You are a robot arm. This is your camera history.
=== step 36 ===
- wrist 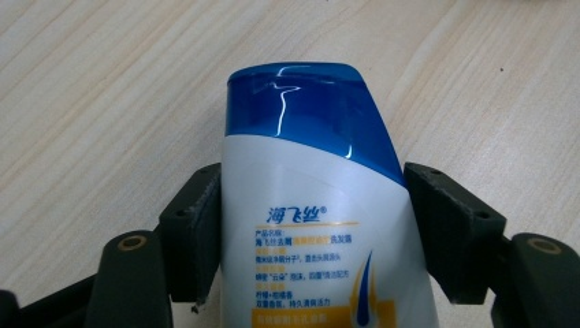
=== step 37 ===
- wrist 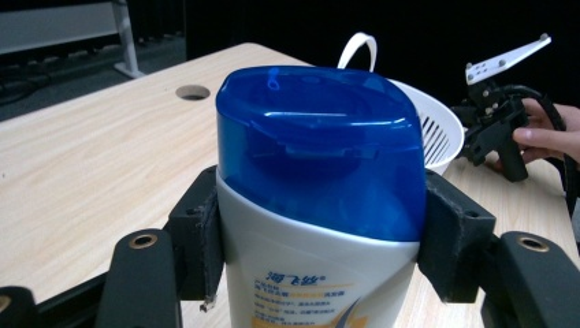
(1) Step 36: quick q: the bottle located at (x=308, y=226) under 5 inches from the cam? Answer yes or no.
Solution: yes
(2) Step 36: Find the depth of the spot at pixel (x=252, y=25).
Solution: 4.8 inches
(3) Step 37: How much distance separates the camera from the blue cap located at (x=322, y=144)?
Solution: 2.4 inches
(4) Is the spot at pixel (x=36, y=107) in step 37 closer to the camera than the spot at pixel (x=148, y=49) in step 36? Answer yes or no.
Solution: no
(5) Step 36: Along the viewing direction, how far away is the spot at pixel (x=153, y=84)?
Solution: 4.7 inches
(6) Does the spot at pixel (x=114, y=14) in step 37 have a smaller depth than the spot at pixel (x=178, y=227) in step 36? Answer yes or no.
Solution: no
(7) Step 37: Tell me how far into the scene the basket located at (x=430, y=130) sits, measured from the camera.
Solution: 12.7 inches
